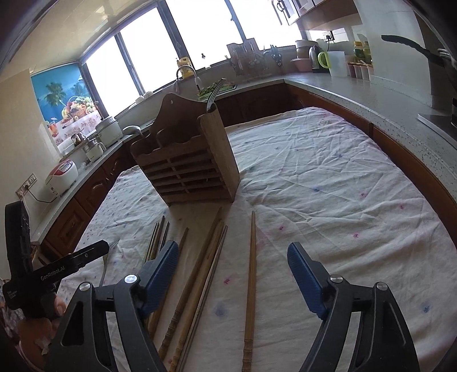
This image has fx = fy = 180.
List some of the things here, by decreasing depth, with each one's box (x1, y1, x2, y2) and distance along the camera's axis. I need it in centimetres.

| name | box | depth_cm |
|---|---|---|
| white rice cooker | [95, 116, 123, 148] | 143.4 |
| yellow bottle | [177, 57, 193, 79] | 137.9 |
| wooden chopstick | [149, 215, 165, 260] | 24.7 |
| wooden utensil holder | [130, 93, 240, 206] | 23.7 |
| wooden chopstick | [147, 227, 189, 340] | 15.7 |
| wooden chopstick | [241, 211, 256, 372] | 13.5 |

